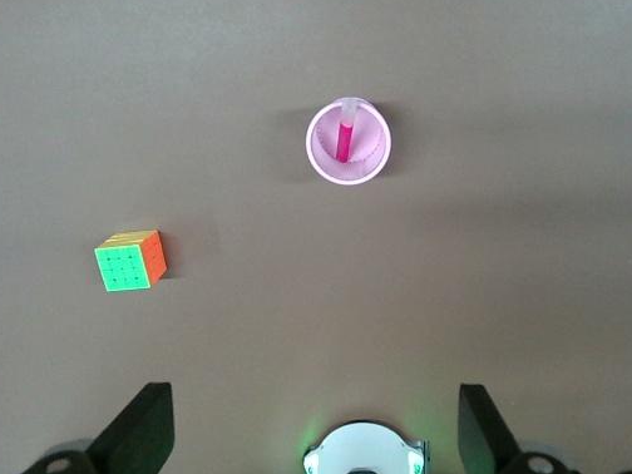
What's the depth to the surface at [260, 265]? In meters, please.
Roughly 0.681 meters.

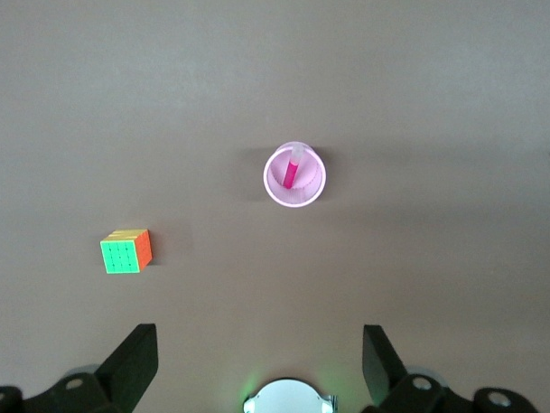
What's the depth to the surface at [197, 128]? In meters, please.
Roughly 0.594 meters.

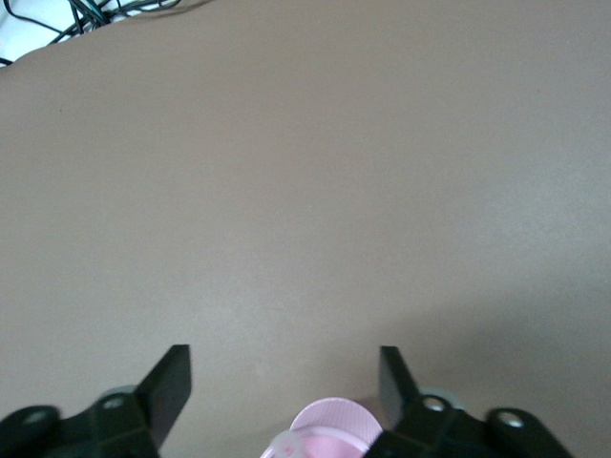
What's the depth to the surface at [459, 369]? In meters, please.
Roughly 0.299 meters.

